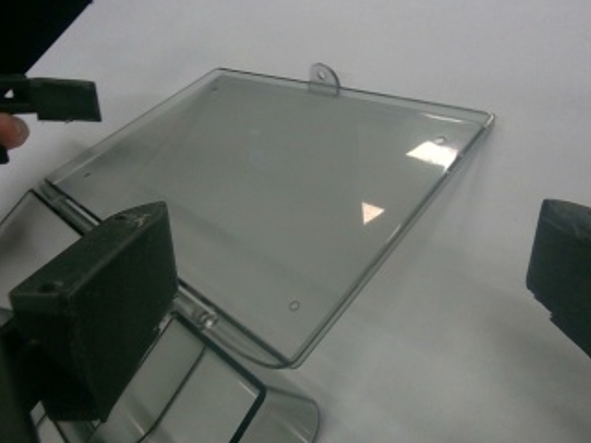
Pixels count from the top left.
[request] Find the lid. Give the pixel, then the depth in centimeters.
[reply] (x=272, y=194), 19.4 cm
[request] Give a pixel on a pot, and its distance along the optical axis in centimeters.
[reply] not visible
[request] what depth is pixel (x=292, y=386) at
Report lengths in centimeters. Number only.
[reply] 14.3
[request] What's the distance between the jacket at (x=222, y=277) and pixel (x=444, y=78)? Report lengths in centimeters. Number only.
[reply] not in this picture
